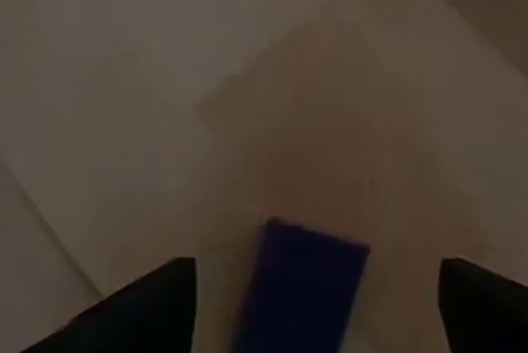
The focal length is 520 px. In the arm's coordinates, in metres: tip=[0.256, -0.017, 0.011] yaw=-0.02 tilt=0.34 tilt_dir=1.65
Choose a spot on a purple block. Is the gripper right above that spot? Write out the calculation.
Purple block: pixel (292, 328)
Spot straight below the gripper: (319, 264)
Gap right in the image ≈ -0.007 m
Gap up in the image ≈ -0.015 m
Image right, in the arm's axes = (cos(yaw), sin(yaw)) = (cos(-0.02), sin(-0.02)) = (1.000, -0.020)
Image up, in the arm's axes = (-sin(yaw), cos(yaw)) = (0.020, 1.000)
Move = gap right × image right + gap up × image up = -0.007 × (1.000, -0.020) + (-0.015) × (0.020, 1.000) = (-0.007, -0.015) m
Goal = tip + move = (0.256, -0.017) + (-0.007, -0.015) = (0.249, -0.032) m
Length of the move = √((-0.007)² + (-0.015)²) = 0.017 m
Lined up (within 0.02 m)? 0.017 < 0.02, so yes
